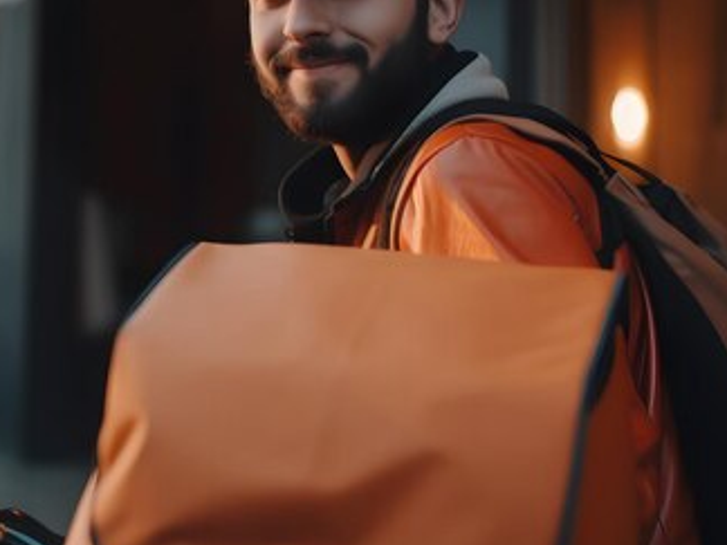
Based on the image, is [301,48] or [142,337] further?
[301,48]

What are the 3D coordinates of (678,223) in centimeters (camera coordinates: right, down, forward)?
(36, -6, 138)

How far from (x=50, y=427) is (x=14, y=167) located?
1608 mm

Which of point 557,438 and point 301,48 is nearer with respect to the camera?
point 557,438

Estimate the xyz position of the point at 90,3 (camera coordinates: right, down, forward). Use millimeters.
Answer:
(-1669, -1648, 7340)

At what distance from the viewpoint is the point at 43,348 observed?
714 centimetres

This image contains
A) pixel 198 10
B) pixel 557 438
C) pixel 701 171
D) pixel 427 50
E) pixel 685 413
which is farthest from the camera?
pixel 198 10

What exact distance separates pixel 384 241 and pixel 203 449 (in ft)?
1.50

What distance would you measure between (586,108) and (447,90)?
113 inches

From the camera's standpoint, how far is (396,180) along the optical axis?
130 cm

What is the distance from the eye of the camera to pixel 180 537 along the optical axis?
891 millimetres

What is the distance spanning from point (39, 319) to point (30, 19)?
1.81 m

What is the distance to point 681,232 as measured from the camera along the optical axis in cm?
134

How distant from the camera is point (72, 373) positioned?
7.22 m

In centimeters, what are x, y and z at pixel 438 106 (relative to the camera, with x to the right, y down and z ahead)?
(8, -18, 128)

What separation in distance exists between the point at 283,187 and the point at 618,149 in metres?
2.73

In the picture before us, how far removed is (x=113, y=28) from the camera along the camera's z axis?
7.53 metres

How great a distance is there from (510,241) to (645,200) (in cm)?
32

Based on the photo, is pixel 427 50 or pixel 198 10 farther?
pixel 198 10

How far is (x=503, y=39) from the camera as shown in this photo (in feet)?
12.8

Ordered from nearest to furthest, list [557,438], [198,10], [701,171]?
[557,438]
[701,171]
[198,10]

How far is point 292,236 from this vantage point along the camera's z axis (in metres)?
1.64

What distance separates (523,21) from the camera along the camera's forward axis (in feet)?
12.9
